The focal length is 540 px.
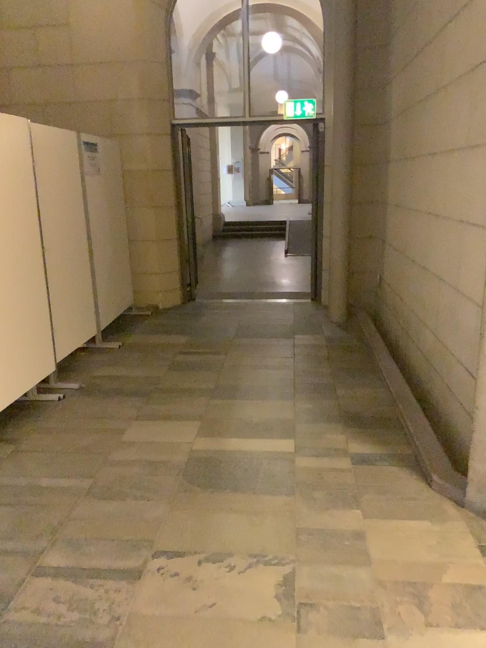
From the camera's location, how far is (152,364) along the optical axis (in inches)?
177

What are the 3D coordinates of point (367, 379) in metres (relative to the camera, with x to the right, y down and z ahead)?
(0.96, 0.48, 4.12)

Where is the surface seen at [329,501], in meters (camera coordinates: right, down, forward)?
(0.41, 0.88, 2.56)

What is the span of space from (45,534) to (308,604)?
3.88ft

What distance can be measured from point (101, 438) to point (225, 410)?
2.73 ft

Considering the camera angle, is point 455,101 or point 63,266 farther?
point 63,266

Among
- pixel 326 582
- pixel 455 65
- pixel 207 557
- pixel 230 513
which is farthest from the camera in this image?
pixel 455 65

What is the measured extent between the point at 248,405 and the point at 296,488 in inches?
41.9

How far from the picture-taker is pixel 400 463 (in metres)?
2.89

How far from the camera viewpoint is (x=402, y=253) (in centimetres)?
463

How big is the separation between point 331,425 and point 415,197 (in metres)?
1.96

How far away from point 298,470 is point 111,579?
1124 mm

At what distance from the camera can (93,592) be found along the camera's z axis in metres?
2.02

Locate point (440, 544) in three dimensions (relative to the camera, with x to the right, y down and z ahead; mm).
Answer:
(827, 947, 2242)

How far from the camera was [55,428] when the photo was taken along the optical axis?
11.1ft

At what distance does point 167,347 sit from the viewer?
4.92 metres

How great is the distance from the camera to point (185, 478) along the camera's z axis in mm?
2789

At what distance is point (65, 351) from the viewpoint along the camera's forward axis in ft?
14.4

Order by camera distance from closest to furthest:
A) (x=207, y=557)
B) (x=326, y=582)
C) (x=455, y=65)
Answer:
(x=326, y=582)
(x=207, y=557)
(x=455, y=65)

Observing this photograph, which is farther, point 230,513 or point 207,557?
point 230,513

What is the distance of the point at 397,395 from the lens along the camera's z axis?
3738mm

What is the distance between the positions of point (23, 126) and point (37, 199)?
1.72ft
